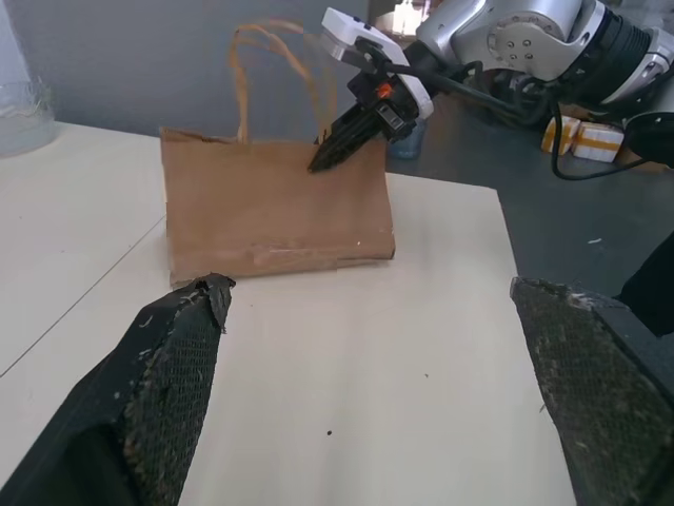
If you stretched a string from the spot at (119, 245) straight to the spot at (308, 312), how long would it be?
It's about 8.0 inches.
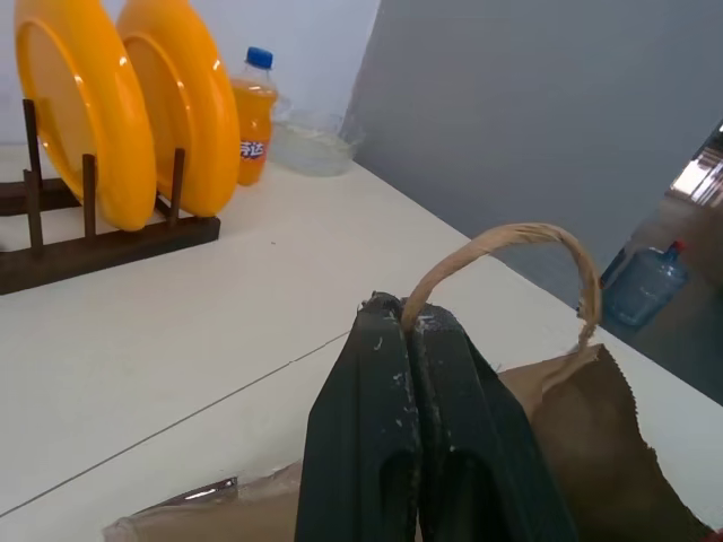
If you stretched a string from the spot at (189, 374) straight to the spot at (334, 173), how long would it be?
It's about 16.6 inches.
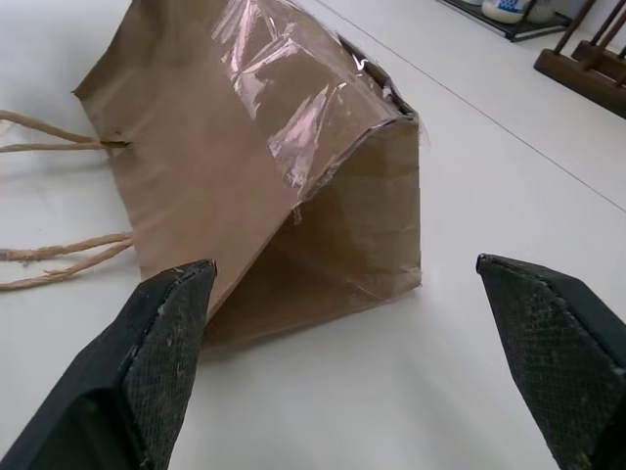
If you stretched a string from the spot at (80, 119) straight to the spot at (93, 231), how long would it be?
It's about 3.5 inches.
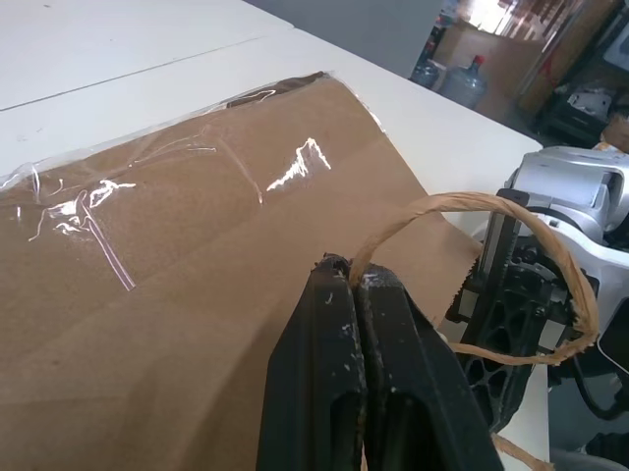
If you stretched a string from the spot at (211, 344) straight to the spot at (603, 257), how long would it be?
It's about 6.3 inches.
